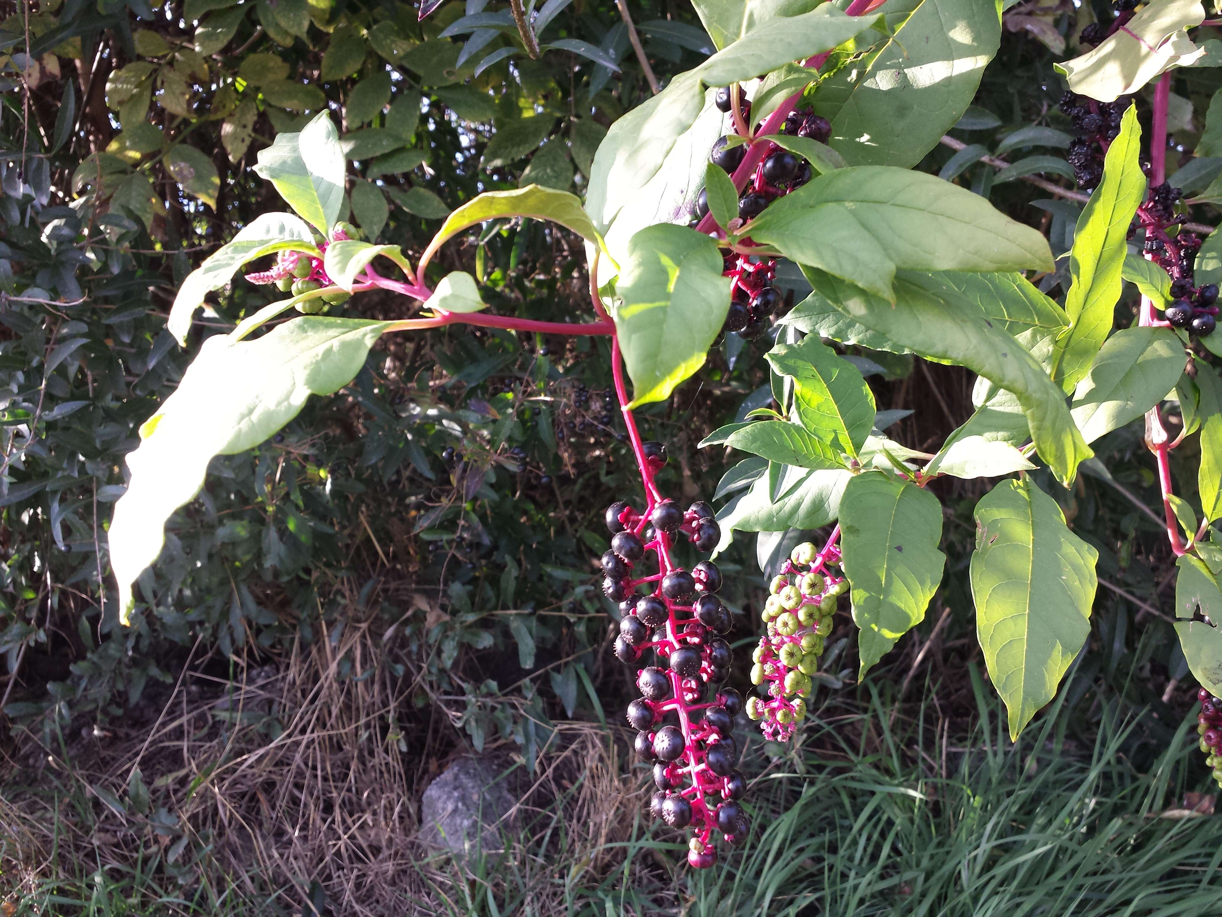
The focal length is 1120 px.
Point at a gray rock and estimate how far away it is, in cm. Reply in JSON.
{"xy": [468, 808], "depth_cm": 163.4}
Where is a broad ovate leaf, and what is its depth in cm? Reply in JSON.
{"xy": [893, 227], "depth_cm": 43.9}
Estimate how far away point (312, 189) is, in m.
0.56
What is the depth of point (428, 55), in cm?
117.8
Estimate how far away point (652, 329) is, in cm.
41.4
